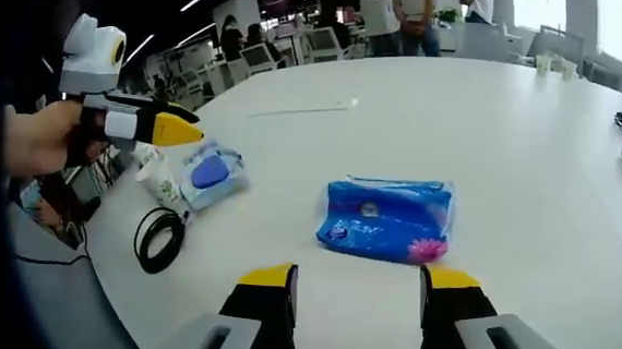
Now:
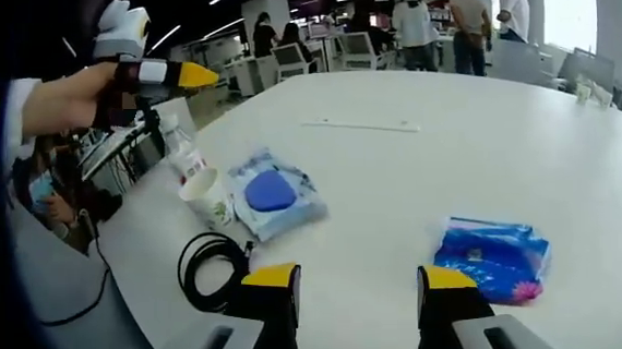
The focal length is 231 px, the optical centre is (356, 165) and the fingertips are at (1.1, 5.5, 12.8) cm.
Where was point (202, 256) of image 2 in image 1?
[155, 230]
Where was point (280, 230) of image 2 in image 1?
[210, 200]
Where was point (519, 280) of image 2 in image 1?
[422, 238]
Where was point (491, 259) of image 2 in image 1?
[389, 214]
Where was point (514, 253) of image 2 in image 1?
[417, 209]
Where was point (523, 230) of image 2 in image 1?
[434, 187]
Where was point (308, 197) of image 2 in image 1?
[236, 173]
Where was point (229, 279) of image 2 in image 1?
[168, 243]
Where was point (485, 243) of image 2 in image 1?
[379, 198]
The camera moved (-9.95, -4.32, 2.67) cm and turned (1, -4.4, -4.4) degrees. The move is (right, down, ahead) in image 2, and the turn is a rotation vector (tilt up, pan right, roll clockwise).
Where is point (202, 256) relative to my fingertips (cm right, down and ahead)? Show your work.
Same point in image 1: (155, 230)
Lens distortion: too large to triangulate
Estimated depth ≈ 24.9 cm
Right of the camera ≈ -21.3 cm
Down from the camera ≈ 12.6 cm
Offset = (right, down, depth) - fingertips = (-21.3, 12.6, 24.9) - (1.1, 5.5, 12.8) = (-22.4, 7.1, 12.1) cm
Between the fingers? no
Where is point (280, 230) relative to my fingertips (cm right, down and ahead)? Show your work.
Same point in image 1: (210, 200)
Lens distortion: too large to triangulate
Estimated depth ≈ 28.8 cm
Right of the camera ≈ -10.2 cm
Down from the camera ≈ 8.7 cm
Offset = (right, down, depth) - fingertips = (-10.2, 8.7, 28.8) - (1.1, 5.5, 12.8) = (-11.3, 3.2, 16.0) cm
Between the fingers? no
